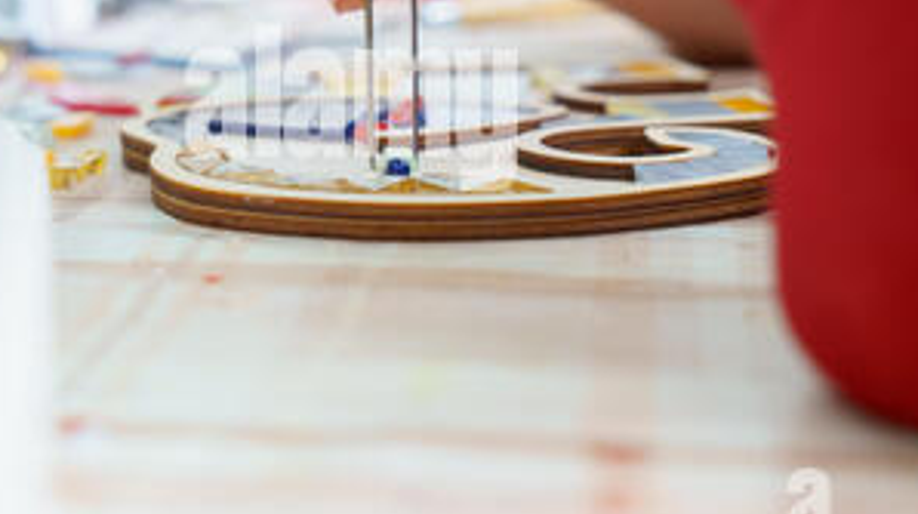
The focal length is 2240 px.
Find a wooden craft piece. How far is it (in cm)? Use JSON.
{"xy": [463, 164], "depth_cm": 74.1}
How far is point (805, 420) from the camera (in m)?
0.562
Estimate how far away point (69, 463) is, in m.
0.553
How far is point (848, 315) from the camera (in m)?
0.543
